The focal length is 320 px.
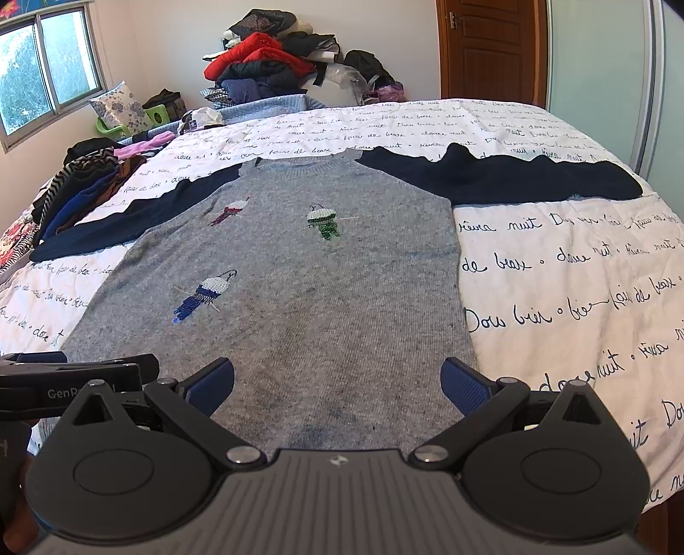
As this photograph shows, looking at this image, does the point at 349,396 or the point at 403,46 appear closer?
the point at 349,396

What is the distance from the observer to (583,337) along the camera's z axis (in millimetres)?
198

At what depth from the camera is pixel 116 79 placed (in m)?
1.858

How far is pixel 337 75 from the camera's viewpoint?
1.823 m

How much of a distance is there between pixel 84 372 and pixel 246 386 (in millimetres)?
123

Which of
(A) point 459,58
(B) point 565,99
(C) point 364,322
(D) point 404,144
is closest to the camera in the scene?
(C) point 364,322

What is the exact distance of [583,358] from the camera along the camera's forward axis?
18.4 centimetres

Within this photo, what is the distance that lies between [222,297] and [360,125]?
1.754ft

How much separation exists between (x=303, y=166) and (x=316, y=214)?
0.154m

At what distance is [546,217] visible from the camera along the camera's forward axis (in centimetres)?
32.2

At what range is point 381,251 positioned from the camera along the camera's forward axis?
314mm

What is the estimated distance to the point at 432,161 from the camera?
1.516 ft

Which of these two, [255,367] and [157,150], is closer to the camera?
[255,367]

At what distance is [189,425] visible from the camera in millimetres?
63

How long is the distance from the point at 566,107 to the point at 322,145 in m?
1.292

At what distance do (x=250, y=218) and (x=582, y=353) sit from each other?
395mm

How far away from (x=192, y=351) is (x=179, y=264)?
0.471 feet

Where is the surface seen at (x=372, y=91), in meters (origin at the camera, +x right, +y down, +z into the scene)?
(0.245, -1.404, 1.994)

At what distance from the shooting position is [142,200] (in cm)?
50.0

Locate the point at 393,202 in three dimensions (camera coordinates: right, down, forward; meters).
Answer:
(0.066, -0.102, 0.377)

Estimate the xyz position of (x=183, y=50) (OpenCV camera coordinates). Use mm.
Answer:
(-1401, -2133, 2040)

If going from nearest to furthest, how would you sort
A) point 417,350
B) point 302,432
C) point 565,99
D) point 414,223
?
1. point 302,432
2. point 417,350
3. point 414,223
4. point 565,99

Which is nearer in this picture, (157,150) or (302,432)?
(302,432)
